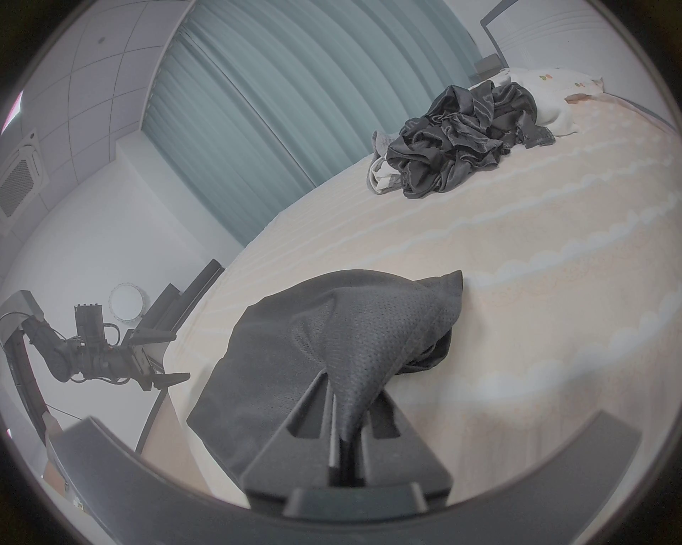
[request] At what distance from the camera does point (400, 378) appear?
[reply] 0.11 metres
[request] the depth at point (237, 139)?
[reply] 1.40 metres
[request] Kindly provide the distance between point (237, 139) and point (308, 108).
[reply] 0.80 metres
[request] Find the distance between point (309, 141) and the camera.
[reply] 1.33 metres
